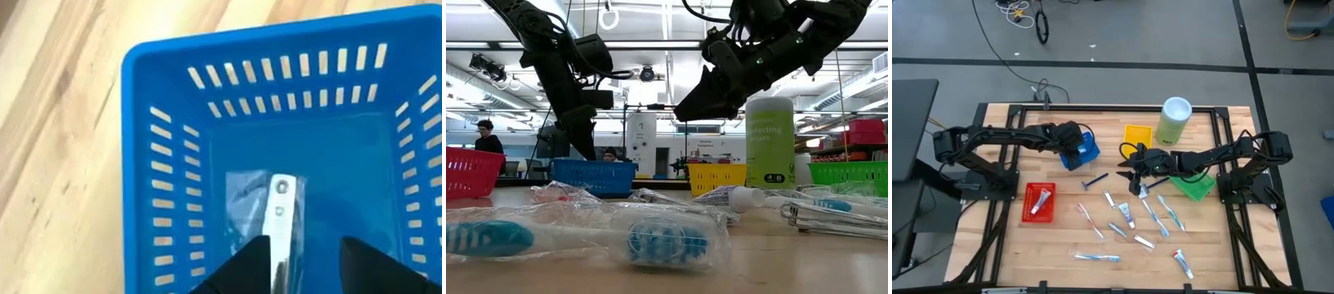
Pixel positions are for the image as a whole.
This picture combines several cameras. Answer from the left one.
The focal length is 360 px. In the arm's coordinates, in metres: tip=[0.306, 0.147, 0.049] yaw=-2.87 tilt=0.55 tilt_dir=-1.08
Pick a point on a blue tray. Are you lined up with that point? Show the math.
Blue tray: at (293, 44)
Where the gripper would land: (313, 257)
Error right in the image ≈ -0.002 m
Error up in the image ≈ 0.070 m
Image right, in the arm's axes = (cos(yaw), sin(yaw)) = (cos(-2.87), sin(-2.87)) = (-0.963, -0.268)
Image up, in the arm's axes = (-sin(yaw), cos(yaw)) = (0.268, -0.963)
Move = error right * image right + error up * image up = -0.002 * (-0.963, -0.268) + 0.070 * (0.268, -0.963) = (0.021, -0.067) m
New position = tip + move = (0.306, 0.147) + (0.021, -0.067) = (0.327, 0.080) m
Distance to move = sqrt(0.021^2 + (-0.067)^2) = 0.070 m
Lined up (within 0.02 m)? 0.070 >= 0.02, so no
